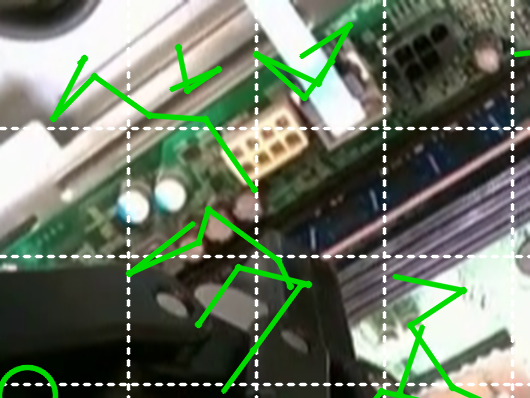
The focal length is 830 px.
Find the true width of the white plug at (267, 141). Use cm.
about 1.3cm
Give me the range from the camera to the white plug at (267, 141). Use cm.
about 19.0cm
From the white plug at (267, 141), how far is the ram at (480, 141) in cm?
about 4.8cm
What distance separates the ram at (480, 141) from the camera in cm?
about 17.4cm
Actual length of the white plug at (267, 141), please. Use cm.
about 2.1cm
